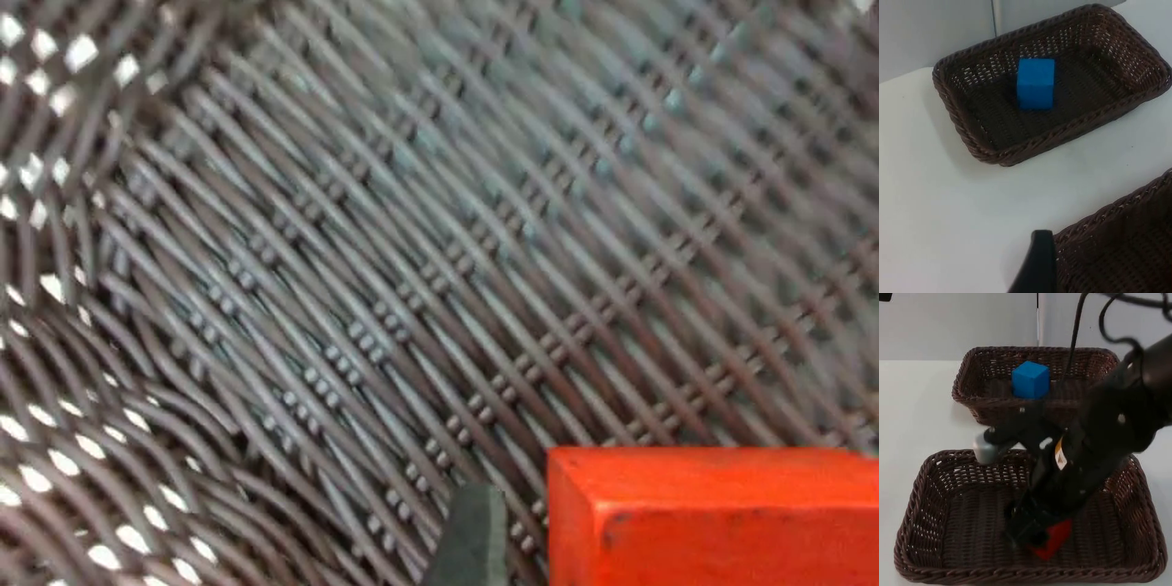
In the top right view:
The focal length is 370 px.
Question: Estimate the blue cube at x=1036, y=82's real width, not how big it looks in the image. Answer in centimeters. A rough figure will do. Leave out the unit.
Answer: 5

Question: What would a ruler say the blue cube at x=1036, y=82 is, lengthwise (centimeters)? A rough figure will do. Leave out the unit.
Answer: 7

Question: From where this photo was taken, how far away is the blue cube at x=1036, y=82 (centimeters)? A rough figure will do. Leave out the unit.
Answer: 49

